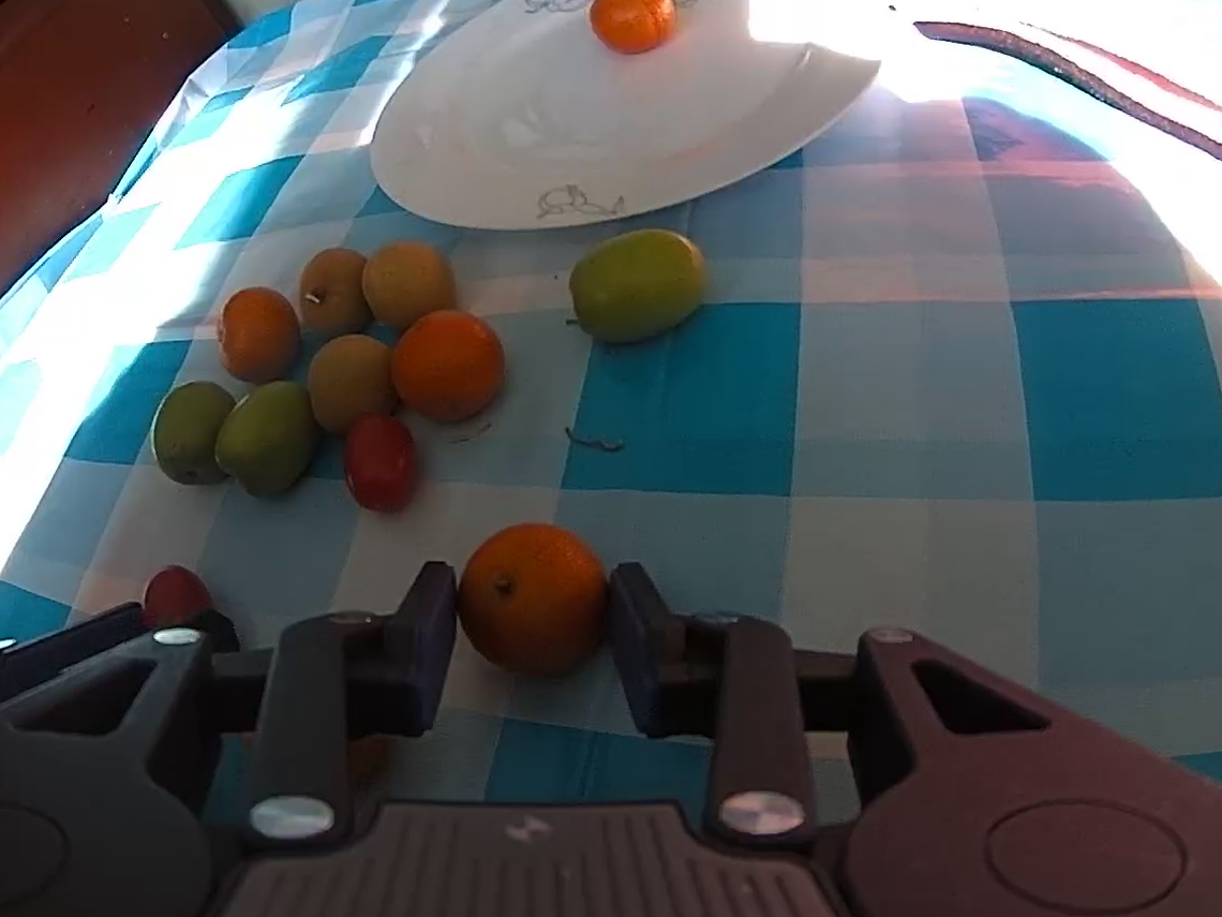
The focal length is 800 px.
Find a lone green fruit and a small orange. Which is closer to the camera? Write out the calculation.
Lone green fruit: at (636, 286), depth ≈ 20.0 cm
Small orange: at (534, 603), depth ≈ 13.4 cm
Depths: 13.4 < 20.0
Closer to the camera: small orange
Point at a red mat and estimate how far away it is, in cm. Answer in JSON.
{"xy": [1127, 83], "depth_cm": 19.5}
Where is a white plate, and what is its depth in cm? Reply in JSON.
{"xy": [537, 147], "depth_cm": 28.2}
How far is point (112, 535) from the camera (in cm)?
25.2
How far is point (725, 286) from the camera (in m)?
0.215
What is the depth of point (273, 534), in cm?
22.4
